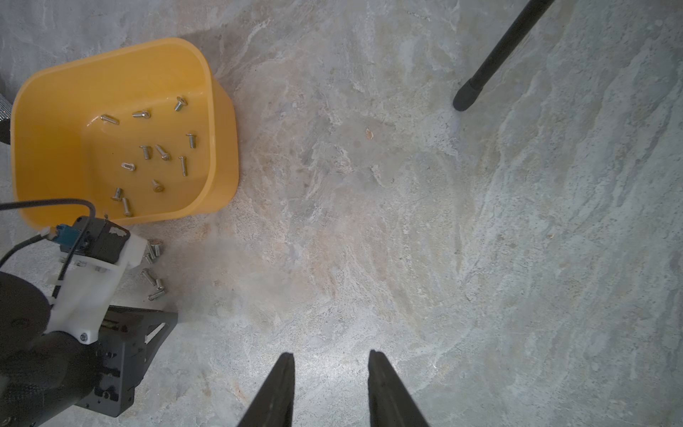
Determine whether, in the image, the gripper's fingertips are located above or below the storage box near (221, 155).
below
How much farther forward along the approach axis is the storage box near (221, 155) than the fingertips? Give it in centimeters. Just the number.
17.6
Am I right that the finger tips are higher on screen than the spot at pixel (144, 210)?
no
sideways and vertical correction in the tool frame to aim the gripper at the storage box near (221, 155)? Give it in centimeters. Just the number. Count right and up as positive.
(-11.0, 4.1)
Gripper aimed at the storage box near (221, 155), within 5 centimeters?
no
